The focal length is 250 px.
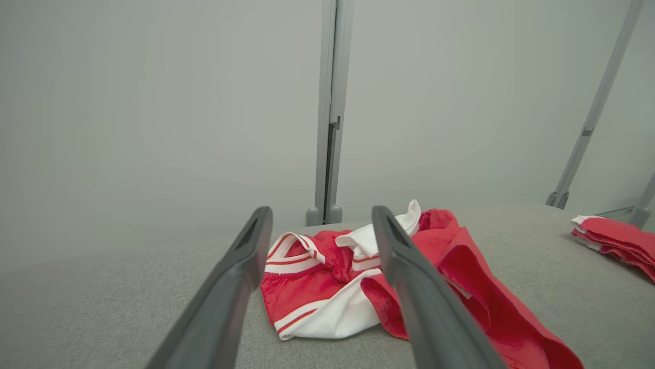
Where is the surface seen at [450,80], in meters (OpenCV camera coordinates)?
(0.337, -0.322, 0.701)

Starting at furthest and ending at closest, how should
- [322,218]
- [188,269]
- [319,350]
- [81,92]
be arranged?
[322,218] → [81,92] → [188,269] → [319,350]

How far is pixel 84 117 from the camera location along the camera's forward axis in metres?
0.48

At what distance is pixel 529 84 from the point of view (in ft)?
2.54

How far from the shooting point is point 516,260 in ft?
1.13

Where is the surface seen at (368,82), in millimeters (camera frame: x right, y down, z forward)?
(98, -289, 643)

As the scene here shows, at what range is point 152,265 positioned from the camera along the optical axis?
31.0 cm

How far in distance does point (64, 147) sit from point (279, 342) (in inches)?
24.28

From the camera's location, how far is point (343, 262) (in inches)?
11.11

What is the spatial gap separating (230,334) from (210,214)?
25.91 inches

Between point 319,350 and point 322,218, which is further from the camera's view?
point 322,218

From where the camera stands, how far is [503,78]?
2.434ft

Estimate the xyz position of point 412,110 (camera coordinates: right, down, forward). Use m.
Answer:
(0.232, -0.238, 0.707)

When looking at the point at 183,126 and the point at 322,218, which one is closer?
the point at 183,126

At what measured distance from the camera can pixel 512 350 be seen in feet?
0.60

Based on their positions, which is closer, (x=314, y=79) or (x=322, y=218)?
(x=314, y=79)

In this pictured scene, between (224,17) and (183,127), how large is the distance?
0.799 feet

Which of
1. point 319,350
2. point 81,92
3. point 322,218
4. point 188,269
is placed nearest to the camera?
point 319,350

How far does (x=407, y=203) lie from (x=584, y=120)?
30.02 inches

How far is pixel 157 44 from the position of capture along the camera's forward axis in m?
0.48

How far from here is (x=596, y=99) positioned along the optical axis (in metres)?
0.87

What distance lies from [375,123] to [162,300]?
615mm

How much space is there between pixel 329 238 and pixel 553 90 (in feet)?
3.21
